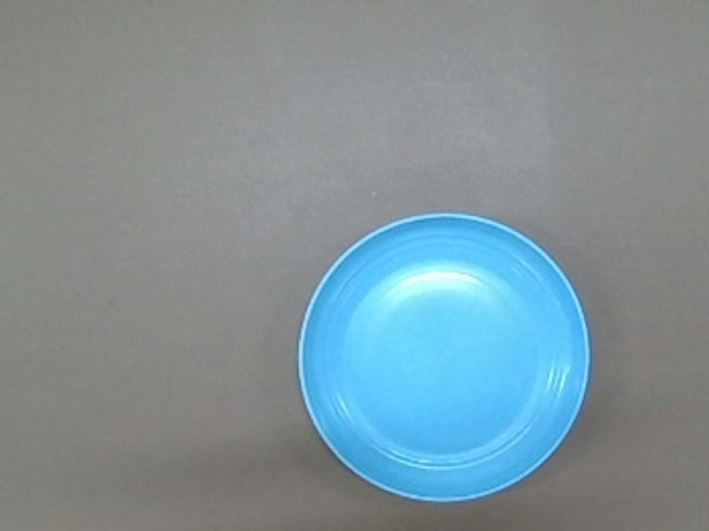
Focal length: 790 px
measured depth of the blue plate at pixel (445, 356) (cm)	55.0
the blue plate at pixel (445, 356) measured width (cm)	19.8
